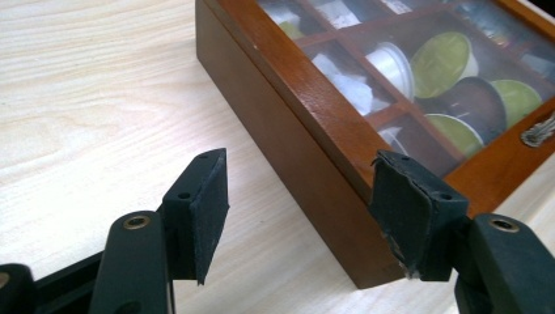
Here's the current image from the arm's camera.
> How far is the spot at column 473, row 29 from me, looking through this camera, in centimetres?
22.2 cm or so.
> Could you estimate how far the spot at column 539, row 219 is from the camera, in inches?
About 8.0 in from the camera.
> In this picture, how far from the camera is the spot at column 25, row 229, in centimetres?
Somewhere near 13.1 cm.
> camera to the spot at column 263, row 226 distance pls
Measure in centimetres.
Somewhere near 15.6 cm.
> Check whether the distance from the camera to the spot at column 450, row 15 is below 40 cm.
Yes
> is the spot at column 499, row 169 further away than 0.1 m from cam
Yes
